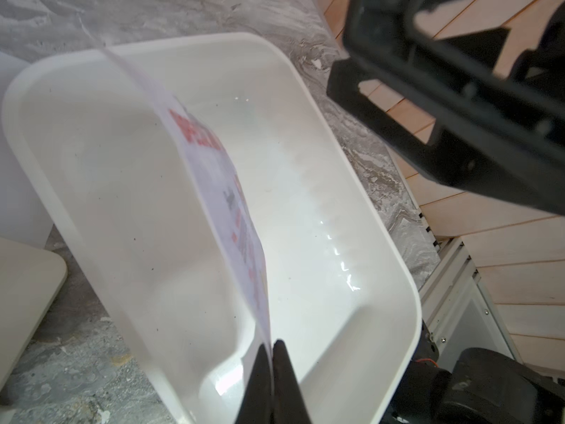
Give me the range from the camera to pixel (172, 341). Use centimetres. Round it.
~20 cm

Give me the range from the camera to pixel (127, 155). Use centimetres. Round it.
~21 cm

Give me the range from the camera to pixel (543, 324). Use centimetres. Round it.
~43 cm

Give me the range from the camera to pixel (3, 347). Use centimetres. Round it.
~15 cm

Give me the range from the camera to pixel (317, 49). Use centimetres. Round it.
~40 cm

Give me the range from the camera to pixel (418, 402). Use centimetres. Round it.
~26 cm

